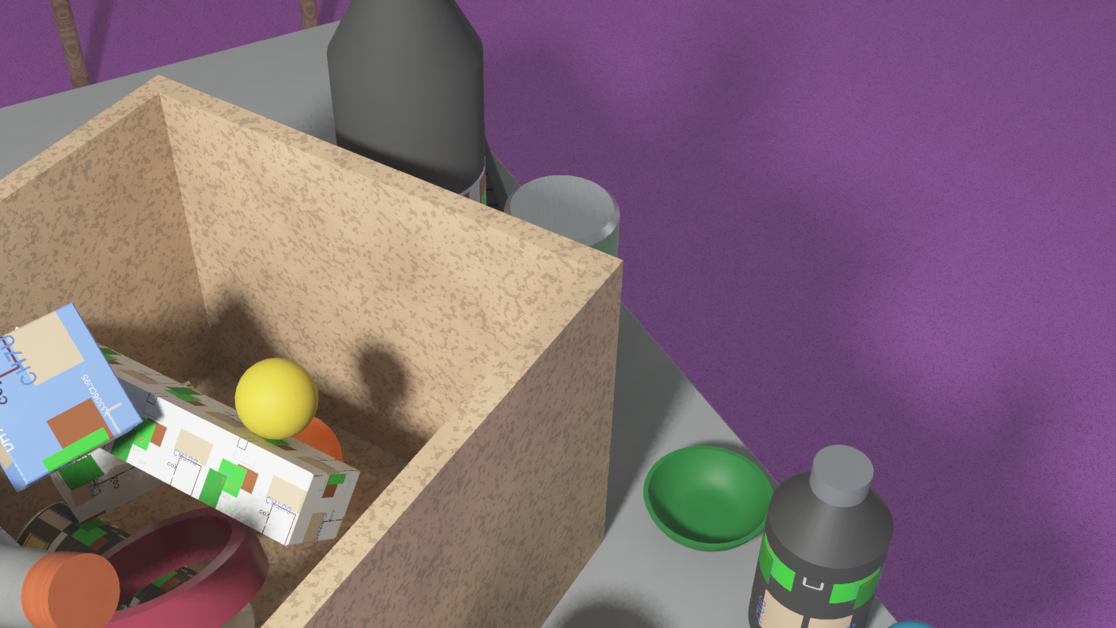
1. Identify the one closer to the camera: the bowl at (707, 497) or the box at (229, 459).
box
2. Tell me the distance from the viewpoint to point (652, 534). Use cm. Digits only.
81.6
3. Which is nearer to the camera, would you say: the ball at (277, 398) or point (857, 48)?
ball at (277, 398)
